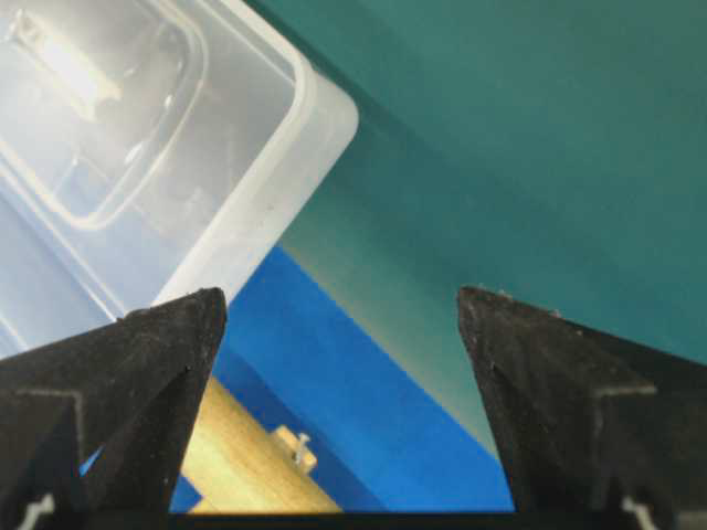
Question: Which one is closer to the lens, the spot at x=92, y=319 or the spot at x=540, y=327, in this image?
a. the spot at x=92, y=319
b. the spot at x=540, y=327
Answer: b.

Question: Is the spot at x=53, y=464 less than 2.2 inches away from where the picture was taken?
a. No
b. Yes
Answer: a.

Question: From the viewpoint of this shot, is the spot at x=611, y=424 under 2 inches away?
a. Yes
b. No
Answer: b.

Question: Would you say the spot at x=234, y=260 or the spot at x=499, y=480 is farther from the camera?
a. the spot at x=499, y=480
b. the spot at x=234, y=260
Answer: a.

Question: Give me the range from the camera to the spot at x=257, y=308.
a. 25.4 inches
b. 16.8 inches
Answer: b.

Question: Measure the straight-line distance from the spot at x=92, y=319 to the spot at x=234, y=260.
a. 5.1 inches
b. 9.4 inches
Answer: a.

